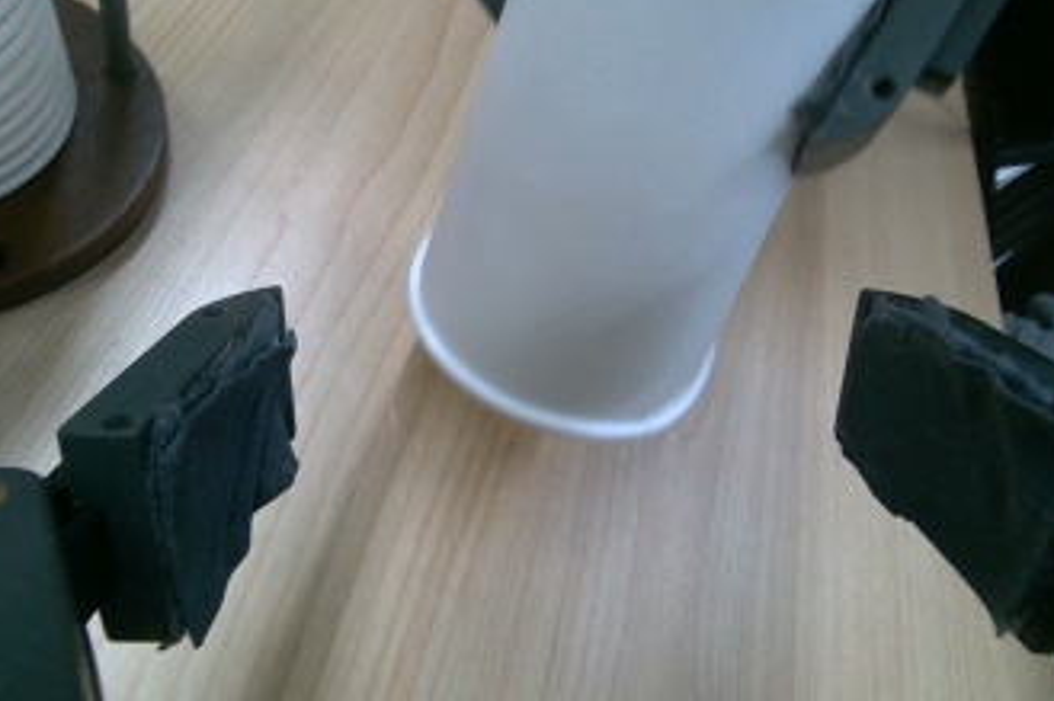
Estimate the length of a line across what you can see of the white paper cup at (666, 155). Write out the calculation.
Physical span ≈ 5.7 cm
Edges: (483, 70), (777, 207)
Apparent span = √((777 − 483)² + (207 − 70)²) = 324 px
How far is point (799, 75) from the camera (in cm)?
10.3
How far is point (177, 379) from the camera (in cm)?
7.0
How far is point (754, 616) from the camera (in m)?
0.180
